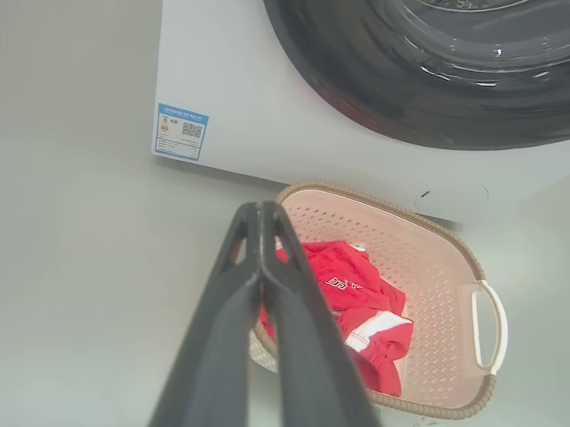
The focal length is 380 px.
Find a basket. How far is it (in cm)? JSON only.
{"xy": [425, 262], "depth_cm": 55.7}
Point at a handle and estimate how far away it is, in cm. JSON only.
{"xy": [491, 368], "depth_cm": 41.9}
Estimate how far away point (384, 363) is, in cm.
41.4
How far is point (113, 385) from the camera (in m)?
0.447
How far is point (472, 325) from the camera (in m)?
0.471
